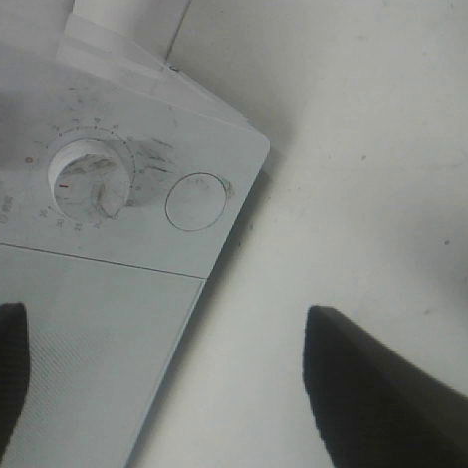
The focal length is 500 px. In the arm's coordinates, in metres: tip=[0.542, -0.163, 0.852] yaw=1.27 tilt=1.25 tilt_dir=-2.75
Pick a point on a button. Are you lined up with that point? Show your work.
Button: at (194, 201)
Where the gripper would land if it went straight down: (465, 372)
Error right in the picture ≈ -0.097 m
Error up in the picture ≈ 0.099 m
Picture right, in the arm's axes = (cos(yaw), sin(yaw)) = (cos(1.27), sin(1.27)) = (0.296, 0.955)
Picture up, in the arm's axes = (-sin(yaw), cos(yaw)) = (-0.955, 0.296)
Move = error right × picture right + error up × picture up = -0.097 × (0.296, 0.955) + 0.099 × (-0.955, 0.296) = (-0.123, -0.063) m
Goal = tip + move = (0.542, -0.163) + (-0.123, -0.063) = (0.419, -0.226) m
Length of the move = √((-0.123)² + (-0.063)²) = 0.138 m
Lined up (within 0.02 m)? 0.138 ≥ 0.02, so no
